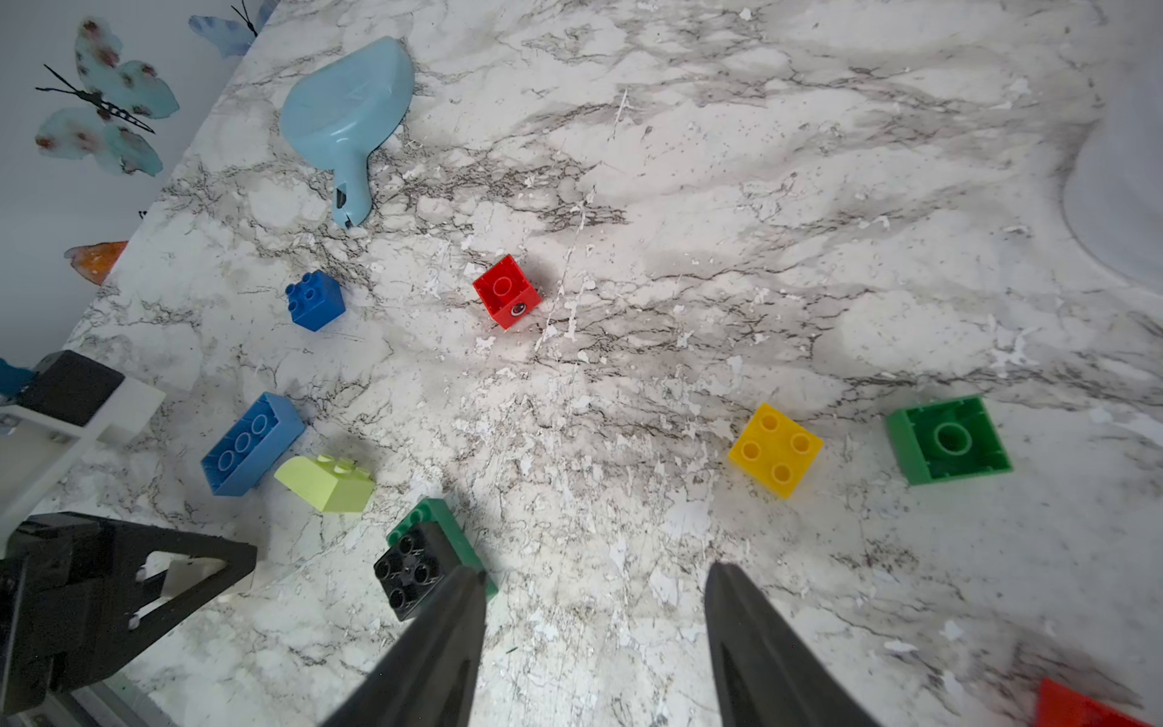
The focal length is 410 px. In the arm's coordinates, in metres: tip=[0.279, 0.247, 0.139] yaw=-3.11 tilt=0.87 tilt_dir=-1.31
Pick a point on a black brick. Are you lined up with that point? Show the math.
Black brick: pixel (406, 570)
Spot straight below the gripper: (650, 562)
Offset right in the image ≈ -0.118 m
Offset up in the image ≈ -0.005 m
Image right, in the arm's axes = (cos(yaw), sin(yaw)) = (cos(-3.11), sin(-3.11)) = (-1.000, -0.032)
Image up, in the arm's axes = (-sin(yaw), cos(yaw)) = (0.032, -1.000)
Move = offset right × image right + offset up × image up = -0.118 × (-1.000, -0.032) + (-0.005) × (0.032, -1.000) = (0.118, 0.009) m
Goal = tip + move = (0.279, 0.247) + (0.118, 0.009) = (0.397, 0.256) m
Length of the move = √(0.118² + 0.009²) = 0.118 m
Lined up (within 0.02 m)? 0.118 ≥ 0.02, so no
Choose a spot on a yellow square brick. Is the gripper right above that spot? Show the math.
Yellow square brick: pixel (776, 448)
Spot straight below the gripper: (650, 562)
Offset right in the image ≈ 0.066 m
Offset up in the image ≈ 0.049 m
Image right, in the arm's axes = (cos(yaw), sin(yaw)) = (cos(-3.11), sin(-3.11)) = (-1.000, -0.032)
Image up, in the arm's axes = (-sin(yaw), cos(yaw)) = (0.032, -1.000)
Move = offset right × image right + offset up × image up = 0.066 × (-1.000, -0.032) + 0.049 × (0.032, -1.000) = (-0.064, -0.051) m
Goal = tip + move = (0.279, 0.247) + (-0.064, -0.051) = (0.215, 0.196) m
Length of the move = √((-0.064)² + (-0.051)²) = 0.082 m
Lined up (within 0.02 m)? 0.082 ≥ 0.02, so no
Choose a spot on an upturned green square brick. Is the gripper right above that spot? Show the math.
Upturned green square brick: pixel (949, 438)
Spot straight below the gripper: (650, 562)
Offset right in the image ≈ 0.138 m
Offset up in the image ≈ 0.051 m
Image right, in the arm's axes = (cos(yaw), sin(yaw)) = (cos(-3.11), sin(-3.11)) = (-1.000, -0.032)
Image up, in the arm's axes = (-sin(yaw), cos(yaw)) = (0.032, -1.000)
Move = offset right × image right + offset up × image up = 0.138 × (-1.000, -0.032) + 0.051 × (0.032, -1.000) = (-0.136, -0.055) m
Goal = tip + move = (0.279, 0.247) + (-0.136, -0.055) = (0.143, 0.192) m
Length of the move = √((-0.136)² + (-0.055)²) = 0.147 m
Lined up (within 0.02 m)? 0.147 ≥ 0.02, so no
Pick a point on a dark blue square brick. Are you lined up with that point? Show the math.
Dark blue square brick: pixel (314, 301)
Spot straight below the gripper: (650, 562)
Offset right in the image ≈ -0.242 m
Offset up in the image ≈ 0.163 m
Image right, in the arm's axes = (cos(yaw), sin(yaw)) = (cos(-3.11), sin(-3.11)) = (-1.000, -0.032)
Image up, in the arm's axes = (-sin(yaw), cos(yaw)) = (0.032, -1.000)
Move = offset right × image right + offset up × image up = -0.242 × (-1.000, -0.032) + 0.163 × (0.032, -1.000) = (0.247, -0.155) m
Goal = tip + move = (0.279, 0.247) + (0.247, -0.155) = (0.526, 0.092) m
Length of the move = √(0.247² + (-0.155)²) = 0.292 m
Lined up (within 0.02 m)? 0.292 ≥ 0.02, so no
